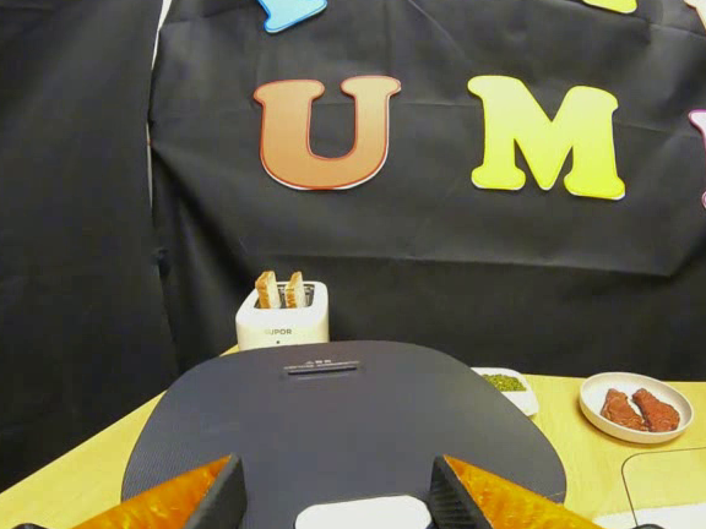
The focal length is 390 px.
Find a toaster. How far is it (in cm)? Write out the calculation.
Location: (282, 315)
Edge pixels: (236, 319), (327, 310)
Span in the image = sqrt((327 - 236)^2 + (319 - 310)^2) = 91 px
True span: about 12.7 cm
Depth = focal length * true span / span in the image = 390 * 12.7 / 91 = 54.4 cm
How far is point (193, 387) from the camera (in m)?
0.23
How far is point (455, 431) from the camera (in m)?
0.19
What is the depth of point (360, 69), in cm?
68.9
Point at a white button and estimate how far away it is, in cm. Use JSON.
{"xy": [362, 521], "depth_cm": 12.9}
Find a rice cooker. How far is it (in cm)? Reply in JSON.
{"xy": [357, 420], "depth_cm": 20.2}
